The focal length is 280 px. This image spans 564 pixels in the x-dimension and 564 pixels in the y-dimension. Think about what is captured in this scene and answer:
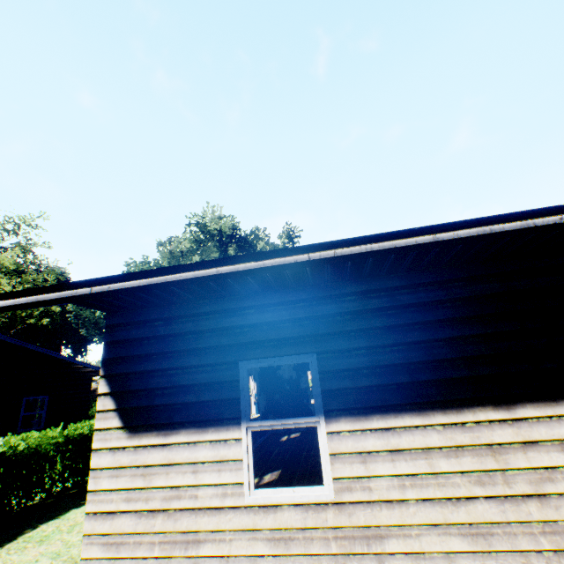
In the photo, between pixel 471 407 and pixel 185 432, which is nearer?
pixel 471 407

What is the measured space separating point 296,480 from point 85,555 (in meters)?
4.39

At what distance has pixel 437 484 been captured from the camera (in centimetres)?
305

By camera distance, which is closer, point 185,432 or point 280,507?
point 280,507

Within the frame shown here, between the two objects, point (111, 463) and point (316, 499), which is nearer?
point (316, 499)

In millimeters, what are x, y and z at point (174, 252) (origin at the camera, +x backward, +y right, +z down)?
(-40469, -15365, -4237)

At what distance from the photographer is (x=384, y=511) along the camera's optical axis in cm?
305

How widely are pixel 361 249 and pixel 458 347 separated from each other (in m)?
1.90

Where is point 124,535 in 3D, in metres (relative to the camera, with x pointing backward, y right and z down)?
(-3.40, -1.90, 3.05)

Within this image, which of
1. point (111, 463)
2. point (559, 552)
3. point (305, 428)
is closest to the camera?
point (559, 552)

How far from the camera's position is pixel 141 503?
3.47m

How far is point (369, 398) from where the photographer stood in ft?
11.2

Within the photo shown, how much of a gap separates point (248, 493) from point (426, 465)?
2.04m

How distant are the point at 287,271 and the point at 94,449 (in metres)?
3.51

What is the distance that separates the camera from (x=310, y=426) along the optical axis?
12.4 m

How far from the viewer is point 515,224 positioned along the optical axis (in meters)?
2.54

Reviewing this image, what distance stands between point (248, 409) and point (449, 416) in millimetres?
2380

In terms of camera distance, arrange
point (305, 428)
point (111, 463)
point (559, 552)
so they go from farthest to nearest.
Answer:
1. point (305, 428)
2. point (111, 463)
3. point (559, 552)

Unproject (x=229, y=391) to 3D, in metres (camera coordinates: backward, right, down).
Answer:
(-3.70, -0.69, 1.44)

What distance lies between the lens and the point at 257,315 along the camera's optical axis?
13.0 ft

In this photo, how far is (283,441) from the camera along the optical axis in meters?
10.7

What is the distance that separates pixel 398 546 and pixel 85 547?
12.1 ft

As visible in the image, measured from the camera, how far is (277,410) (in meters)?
12.9
